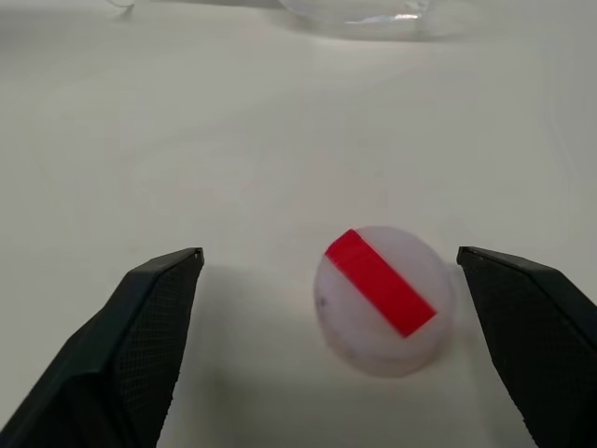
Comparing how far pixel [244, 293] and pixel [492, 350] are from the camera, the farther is pixel [244, 293].
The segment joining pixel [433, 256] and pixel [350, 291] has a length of 1.0 inches.
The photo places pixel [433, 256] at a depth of 3.9 inches.
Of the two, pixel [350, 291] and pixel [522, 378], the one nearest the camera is pixel [522, 378].
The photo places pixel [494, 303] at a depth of 3.3 inches.
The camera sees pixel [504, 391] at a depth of 3.3 inches.
